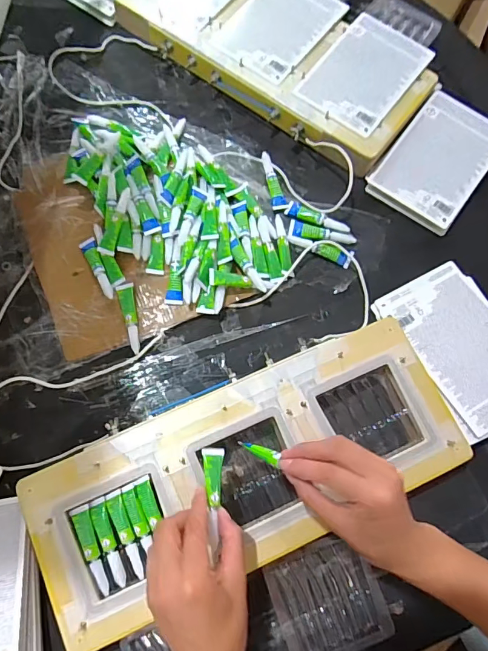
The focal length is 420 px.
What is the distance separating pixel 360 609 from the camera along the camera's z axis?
0.402 metres

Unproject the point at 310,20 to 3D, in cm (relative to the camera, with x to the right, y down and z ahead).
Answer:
(8.8, -40.5, 59.7)

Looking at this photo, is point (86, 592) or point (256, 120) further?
point (256, 120)

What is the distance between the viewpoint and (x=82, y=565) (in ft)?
1.213

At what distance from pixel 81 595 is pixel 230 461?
0.185 meters

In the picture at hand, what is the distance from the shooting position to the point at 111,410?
1.493 feet

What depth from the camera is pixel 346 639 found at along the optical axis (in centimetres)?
39.2

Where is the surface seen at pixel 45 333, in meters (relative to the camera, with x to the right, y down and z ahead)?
(-0.229, 0.011, 0.479)

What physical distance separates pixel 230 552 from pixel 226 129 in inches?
20.20

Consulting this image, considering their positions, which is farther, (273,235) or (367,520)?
(273,235)

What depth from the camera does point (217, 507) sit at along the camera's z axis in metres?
0.354

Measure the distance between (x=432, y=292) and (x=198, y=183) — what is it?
0.311 meters

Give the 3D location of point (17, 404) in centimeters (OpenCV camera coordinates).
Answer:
(-24.8, 8.7, 44.8)

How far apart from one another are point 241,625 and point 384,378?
10.66 inches

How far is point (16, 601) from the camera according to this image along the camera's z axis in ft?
1.171

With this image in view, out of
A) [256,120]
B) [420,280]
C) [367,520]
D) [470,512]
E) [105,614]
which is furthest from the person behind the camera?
[256,120]

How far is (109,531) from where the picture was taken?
385 millimetres

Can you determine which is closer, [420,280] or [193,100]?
[420,280]

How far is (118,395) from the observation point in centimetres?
46.2

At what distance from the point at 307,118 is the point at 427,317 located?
29.1 centimetres

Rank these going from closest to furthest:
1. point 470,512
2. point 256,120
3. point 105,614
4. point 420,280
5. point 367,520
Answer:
point 367,520
point 105,614
point 470,512
point 420,280
point 256,120

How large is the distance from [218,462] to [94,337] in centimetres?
21.3

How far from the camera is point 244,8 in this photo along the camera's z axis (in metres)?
0.598
